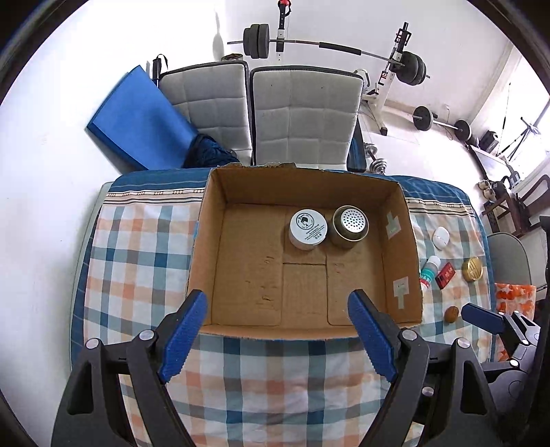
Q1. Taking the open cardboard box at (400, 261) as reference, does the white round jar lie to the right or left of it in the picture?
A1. left

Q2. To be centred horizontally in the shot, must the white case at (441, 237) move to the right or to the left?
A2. left

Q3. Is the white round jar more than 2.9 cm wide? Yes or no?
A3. yes

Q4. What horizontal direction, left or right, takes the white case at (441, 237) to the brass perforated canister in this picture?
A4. left

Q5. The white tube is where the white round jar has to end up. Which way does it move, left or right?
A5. right

